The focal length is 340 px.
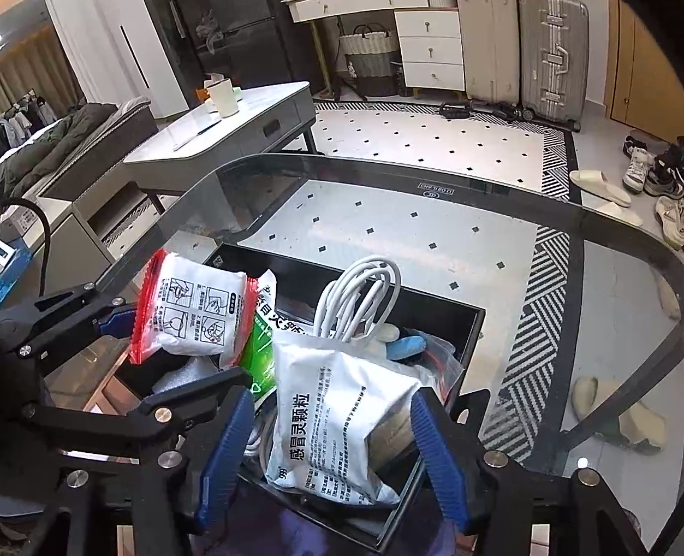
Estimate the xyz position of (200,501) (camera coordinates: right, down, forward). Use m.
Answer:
(-0.031, 0.048, 0.056)

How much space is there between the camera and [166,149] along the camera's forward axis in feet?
3.13

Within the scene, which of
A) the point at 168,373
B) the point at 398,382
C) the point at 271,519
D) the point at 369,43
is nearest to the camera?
the point at 398,382

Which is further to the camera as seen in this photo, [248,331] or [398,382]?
[248,331]

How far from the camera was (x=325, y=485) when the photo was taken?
0.12 metres

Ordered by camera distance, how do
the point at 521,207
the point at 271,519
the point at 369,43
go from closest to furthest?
the point at 271,519, the point at 521,207, the point at 369,43

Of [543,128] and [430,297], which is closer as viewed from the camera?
[430,297]

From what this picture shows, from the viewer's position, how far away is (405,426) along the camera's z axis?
12.8 cm

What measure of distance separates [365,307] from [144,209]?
67.67 inches

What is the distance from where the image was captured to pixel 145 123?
4.922ft

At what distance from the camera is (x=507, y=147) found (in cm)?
120.4

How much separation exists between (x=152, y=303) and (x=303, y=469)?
0.10 meters

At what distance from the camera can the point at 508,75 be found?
129.5 centimetres

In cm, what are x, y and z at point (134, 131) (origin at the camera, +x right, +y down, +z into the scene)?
(-112.0, -83.6, 145.8)

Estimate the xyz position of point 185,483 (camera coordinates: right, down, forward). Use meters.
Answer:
(-0.036, 0.046, 0.060)

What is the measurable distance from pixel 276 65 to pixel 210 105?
97.7 cm

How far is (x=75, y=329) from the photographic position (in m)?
0.13

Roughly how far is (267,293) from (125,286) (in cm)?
31.5

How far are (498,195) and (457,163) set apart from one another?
926 mm

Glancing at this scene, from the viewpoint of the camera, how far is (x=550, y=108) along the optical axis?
49.70 inches

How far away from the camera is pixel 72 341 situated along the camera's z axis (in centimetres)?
12.5

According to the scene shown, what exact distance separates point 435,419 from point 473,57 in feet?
5.94
